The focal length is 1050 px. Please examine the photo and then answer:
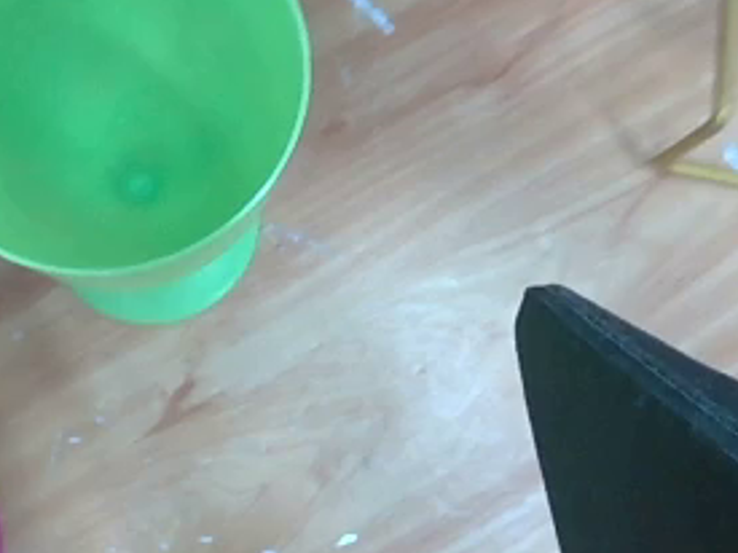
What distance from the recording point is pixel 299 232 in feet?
1.21

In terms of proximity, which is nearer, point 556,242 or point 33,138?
point 33,138

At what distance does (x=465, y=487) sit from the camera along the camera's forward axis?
366 mm

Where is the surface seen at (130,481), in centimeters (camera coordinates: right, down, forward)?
(-8.0, 6.9, 35.2)

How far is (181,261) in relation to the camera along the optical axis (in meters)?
0.20

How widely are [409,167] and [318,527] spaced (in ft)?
0.42

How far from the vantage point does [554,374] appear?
0.14m

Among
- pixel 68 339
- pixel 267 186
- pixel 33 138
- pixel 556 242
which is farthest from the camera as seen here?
pixel 556 242

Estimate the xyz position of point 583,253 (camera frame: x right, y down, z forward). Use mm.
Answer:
(74, -9, 381)

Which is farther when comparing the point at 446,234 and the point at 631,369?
the point at 446,234

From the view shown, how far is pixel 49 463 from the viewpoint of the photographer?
0.35m

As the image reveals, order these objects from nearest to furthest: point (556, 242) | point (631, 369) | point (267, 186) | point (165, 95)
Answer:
point (631, 369) → point (267, 186) → point (165, 95) → point (556, 242)

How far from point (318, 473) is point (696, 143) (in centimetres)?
16.4

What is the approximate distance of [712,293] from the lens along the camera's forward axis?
1.264 ft

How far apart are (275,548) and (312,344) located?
6.8cm

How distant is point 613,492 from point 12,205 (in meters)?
0.16

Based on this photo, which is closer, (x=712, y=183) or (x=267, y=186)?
(x=267, y=186)

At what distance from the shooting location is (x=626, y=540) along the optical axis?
4.66 inches

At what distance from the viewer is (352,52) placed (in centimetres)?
38.0

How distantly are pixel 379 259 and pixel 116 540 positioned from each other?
0.426ft

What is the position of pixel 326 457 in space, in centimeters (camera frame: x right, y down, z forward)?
(-1.5, 6.0, 36.1)

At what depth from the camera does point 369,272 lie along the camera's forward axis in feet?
1.22
